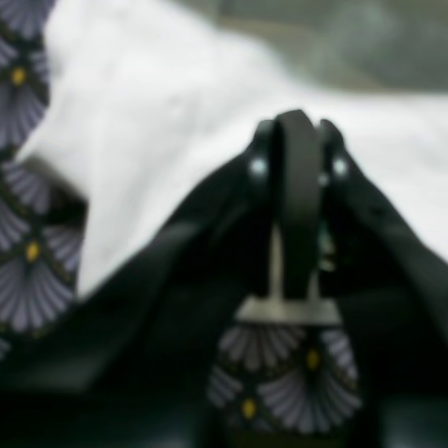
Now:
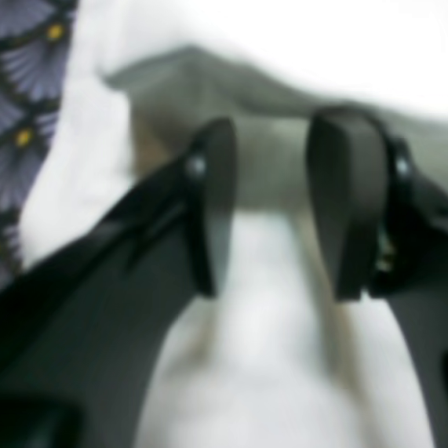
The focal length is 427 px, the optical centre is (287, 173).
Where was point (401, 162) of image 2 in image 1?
on the gripper
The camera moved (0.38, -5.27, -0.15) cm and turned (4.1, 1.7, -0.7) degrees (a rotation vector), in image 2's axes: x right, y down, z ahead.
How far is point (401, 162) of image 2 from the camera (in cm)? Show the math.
Match in image 1: it moves with the camera, so can't triangulate
Depth ≈ 9.1 cm
